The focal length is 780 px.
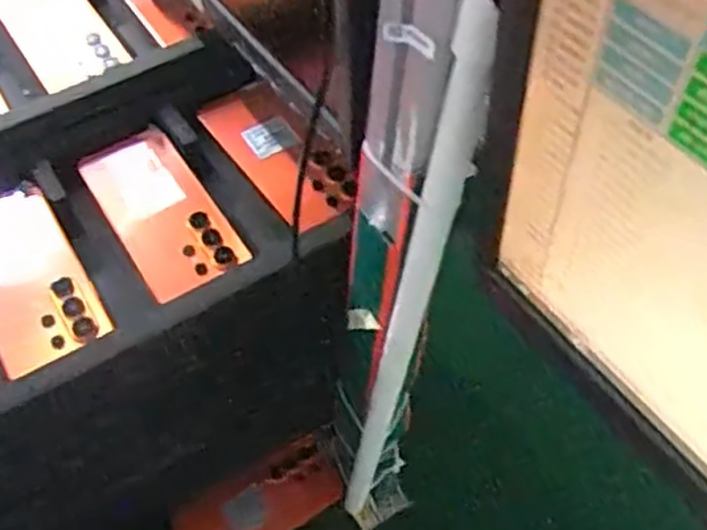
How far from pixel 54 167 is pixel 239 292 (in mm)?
213

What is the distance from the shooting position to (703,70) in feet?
0.790

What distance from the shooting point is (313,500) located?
32.07 inches

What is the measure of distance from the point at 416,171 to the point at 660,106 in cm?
18.7

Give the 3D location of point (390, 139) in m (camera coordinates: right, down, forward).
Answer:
(0.021, -0.071, 0.440)

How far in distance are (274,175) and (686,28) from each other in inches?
18.43

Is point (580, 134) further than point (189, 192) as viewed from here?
No

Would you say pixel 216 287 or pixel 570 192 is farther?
pixel 216 287

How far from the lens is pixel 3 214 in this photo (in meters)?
0.610

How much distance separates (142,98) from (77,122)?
62 mm

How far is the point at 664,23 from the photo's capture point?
9.58 inches

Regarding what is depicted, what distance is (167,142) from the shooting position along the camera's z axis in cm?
66.5

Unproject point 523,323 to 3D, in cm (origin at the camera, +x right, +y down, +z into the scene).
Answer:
(16.4, 5.6, 77.3)

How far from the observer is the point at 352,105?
49.0cm

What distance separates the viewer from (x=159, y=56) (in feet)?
2.230

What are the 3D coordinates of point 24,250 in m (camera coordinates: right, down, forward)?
(-0.259, -0.011, 0.592)

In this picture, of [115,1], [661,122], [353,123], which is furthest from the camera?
[115,1]

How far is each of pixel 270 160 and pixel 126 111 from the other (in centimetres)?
13.5

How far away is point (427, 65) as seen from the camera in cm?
38.6

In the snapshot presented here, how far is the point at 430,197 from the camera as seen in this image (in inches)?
17.72

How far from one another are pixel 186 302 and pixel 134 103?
0.218 meters

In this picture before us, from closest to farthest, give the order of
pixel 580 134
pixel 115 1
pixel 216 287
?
pixel 580 134 → pixel 216 287 → pixel 115 1

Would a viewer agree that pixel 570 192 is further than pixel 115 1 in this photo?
No
